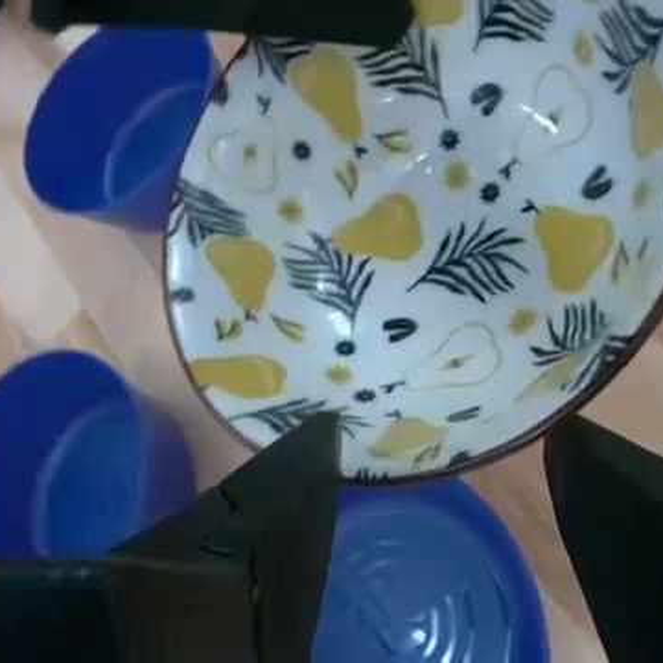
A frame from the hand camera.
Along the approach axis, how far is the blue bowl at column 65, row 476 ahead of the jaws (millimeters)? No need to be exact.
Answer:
~155 millimeters.
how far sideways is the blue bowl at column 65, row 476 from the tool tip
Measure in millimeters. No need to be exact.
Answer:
Left: 174 millimeters.
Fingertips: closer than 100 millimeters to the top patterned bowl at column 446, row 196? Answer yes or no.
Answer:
Yes.
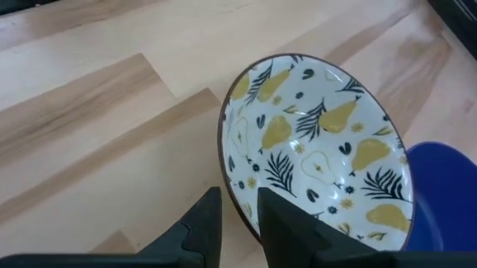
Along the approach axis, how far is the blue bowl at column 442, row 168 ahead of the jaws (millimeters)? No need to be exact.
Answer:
~89 millimeters.
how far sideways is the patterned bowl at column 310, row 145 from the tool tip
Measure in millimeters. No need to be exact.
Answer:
Right: 55 millimeters.
